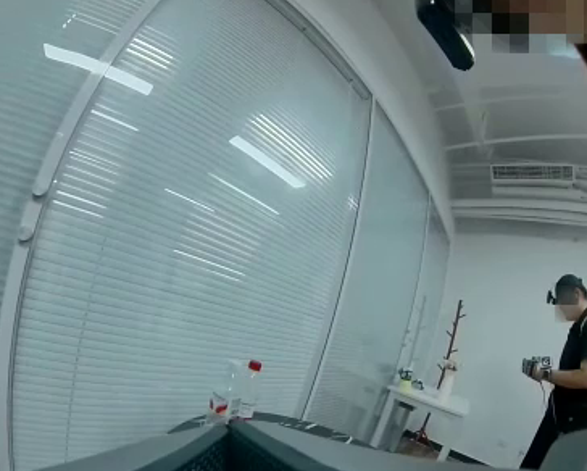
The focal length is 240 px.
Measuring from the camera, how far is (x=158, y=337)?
513 mm

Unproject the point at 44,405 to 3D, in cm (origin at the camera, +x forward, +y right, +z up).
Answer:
(27.3, -55.9, -36.1)

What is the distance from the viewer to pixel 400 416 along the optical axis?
1823mm

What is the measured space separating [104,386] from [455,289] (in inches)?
125.08

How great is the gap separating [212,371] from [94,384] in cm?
34.1

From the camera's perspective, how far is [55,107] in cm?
36.7

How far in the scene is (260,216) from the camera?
77.8cm

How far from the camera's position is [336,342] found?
104.7 cm

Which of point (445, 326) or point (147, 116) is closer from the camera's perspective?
point (147, 116)

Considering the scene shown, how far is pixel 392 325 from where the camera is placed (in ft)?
5.00

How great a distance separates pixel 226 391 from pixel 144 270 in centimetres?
35.0

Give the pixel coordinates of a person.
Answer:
[571, 365]

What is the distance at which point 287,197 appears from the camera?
0.87 metres

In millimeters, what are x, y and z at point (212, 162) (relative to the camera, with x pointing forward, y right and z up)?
(665, -218, 213)

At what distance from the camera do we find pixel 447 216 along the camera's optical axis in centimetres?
253.9

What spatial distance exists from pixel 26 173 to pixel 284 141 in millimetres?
758

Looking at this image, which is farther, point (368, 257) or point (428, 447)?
point (428, 447)

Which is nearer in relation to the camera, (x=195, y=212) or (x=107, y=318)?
(x=107, y=318)
